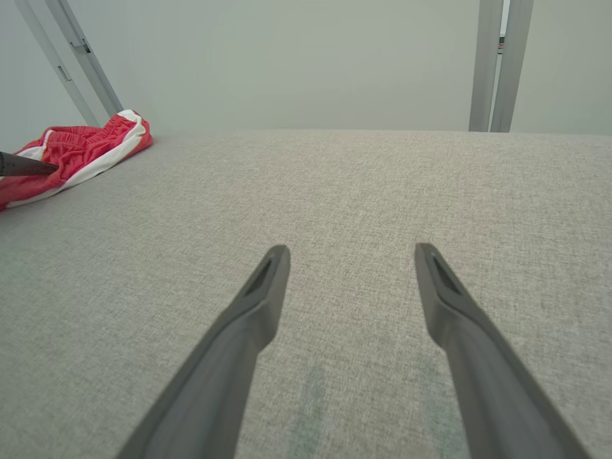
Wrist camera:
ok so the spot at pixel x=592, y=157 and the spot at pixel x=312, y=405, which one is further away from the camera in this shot spot at pixel x=592, y=157
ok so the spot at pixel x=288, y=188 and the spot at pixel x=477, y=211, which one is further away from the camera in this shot spot at pixel x=288, y=188
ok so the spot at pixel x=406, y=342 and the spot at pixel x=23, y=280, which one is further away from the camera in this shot spot at pixel x=23, y=280
